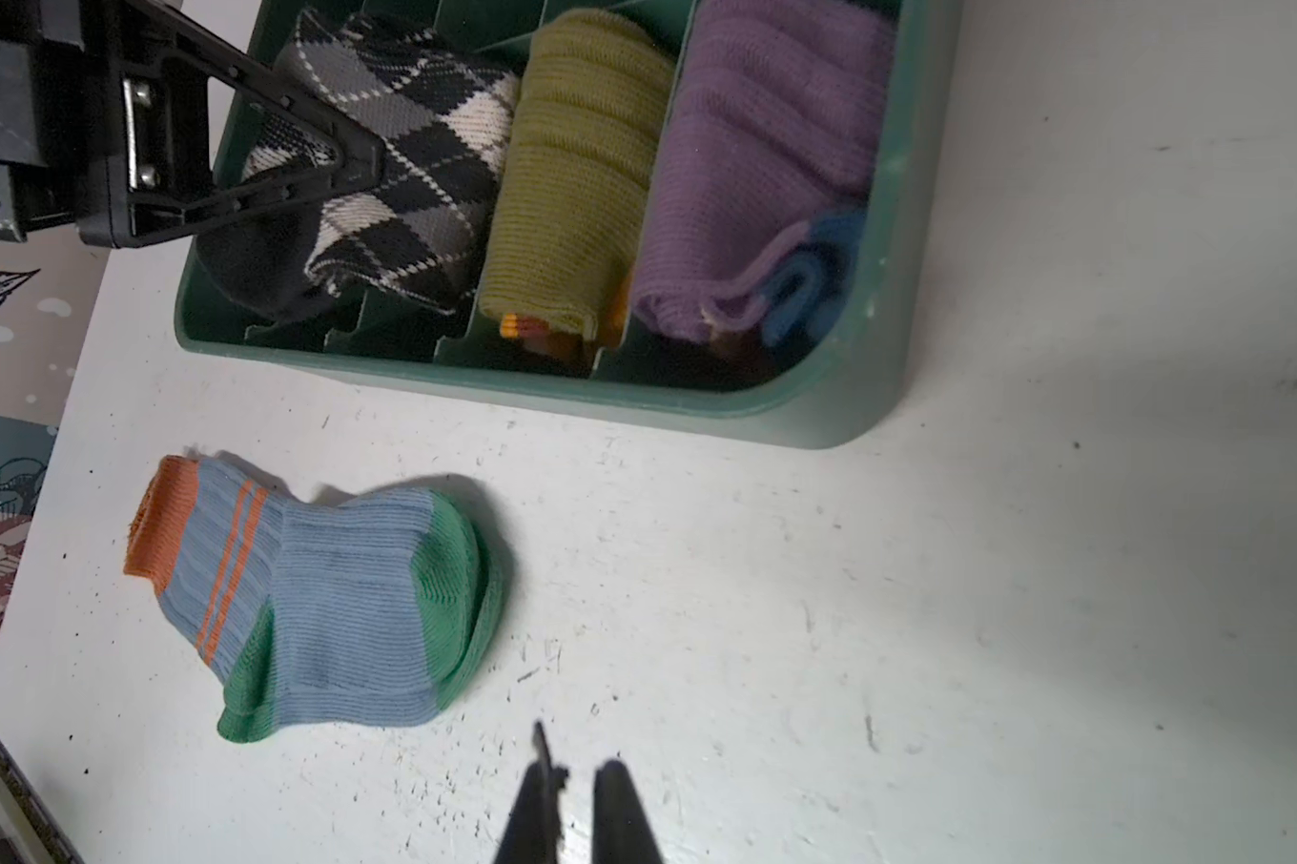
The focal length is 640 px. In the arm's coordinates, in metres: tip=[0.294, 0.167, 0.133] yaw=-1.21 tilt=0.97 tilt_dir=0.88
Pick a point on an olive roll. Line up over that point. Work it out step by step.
Olive roll: at (573, 171)
Where the gripper would land: (808, 724)
Gap right in the image ≈ -0.025 m
Gap up in the image ≈ 0.142 m
Image right, in the arm's axes = (cos(yaw), sin(yaw)) = (cos(-1.21), sin(-1.21)) = (0.353, -0.936)
Image up, in the arm's axes = (-sin(yaw), cos(yaw)) = (0.936, 0.353)
Move = gap right * image right + gap up * image up = -0.025 * (0.353, -0.936) + 0.142 * (0.936, 0.353) = (0.124, 0.074) m
Target = tip + move = (0.294, 0.167) + (0.124, 0.074) = (0.418, 0.241) m
Distance to move = sqrt(0.124^2 + 0.074^2) = 0.144 m
Lined up already (within 0.02 m)? 0.144 >= 0.02, so no
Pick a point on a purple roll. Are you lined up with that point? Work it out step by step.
Purple roll: at (761, 150)
Where the gripper would land: (808, 724)
Gap right in the image ≈ 0.028 m (as if seen from straight overhead; perspective puts the point's pixel left of the landing spot)
Gap up in the image ≈ 0.122 m
Image right, in the arm's axes = (cos(yaw), sin(yaw)) = (cos(-1.21), sin(-1.21)) = (0.353, -0.936)
Image up, in the arm's axes = (-sin(yaw), cos(yaw)) = (0.936, 0.353)
Move = gap right * image right + gap up * image up = 0.028 * (0.353, -0.936) + 0.122 * (0.936, 0.353) = (0.124, 0.017) m
Target = tip + move = (0.294, 0.167) + (0.124, 0.017) = (0.418, 0.184) m
Distance to move = sqrt(0.124^2 + 0.017^2) = 0.125 m
Lined up (within 0.02 m)? 0.125 >= 0.02, so no
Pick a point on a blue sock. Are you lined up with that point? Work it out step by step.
Blue sock: at (344, 595)
Where the gripper would land: (808, 724)
Gap right in the image ≈ -0.205 m
Gap up in the image ≈ 0.045 m
Image right, in the arm's axes = (cos(yaw), sin(yaw)) = (cos(-1.21), sin(-1.21)) = (0.353, -0.936)
Image up, in the arm's axes = (-sin(yaw), cos(yaw)) = (0.936, 0.353)
Move = gap right * image right + gap up * image up = -0.205 * (0.353, -0.936) + 0.045 * (0.936, 0.353) = (-0.030, 0.208) m
Target = tip + move = (0.294, 0.167) + (-0.030, 0.208) = (0.264, 0.375) m
Distance to move = sqrt((-0.030)^2 + 0.208^2) = 0.210 m
Lined up (within 0.02 m)? 0.210 >= 0.02, so no
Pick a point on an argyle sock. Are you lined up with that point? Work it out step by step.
Argyle sock: at (444, 116)
Where the gripper would land: (808, 724)
Gap right in the image ≈ -0.068 m
Gap up in the image ≈ 0.175 m
Image right, in the arm's axes = (cos(yaw), sin(yaw)) = (cos(-1.21), sin(-1.21)) = (0.353, -0.936)
Image up, in the arm's axes = (-sin(yaw), cos(yaw)) = (0.936, 0.353)
Move = gap right * image right + gap up * image up = -0.068 * (0.353, -0.936) + 0.175 * (0.936, 0.353) = (0.140, 0.125) m
Target = tip + move = (0.294, 0.167) + (0.140, 0.125) = (0.434, 0.292) m
Distance to move = sqrt(0.140^2 + 0.125^2) = 0.188 m
Lined up (within 0.02 m)? 0.188 >= 0.02, so no
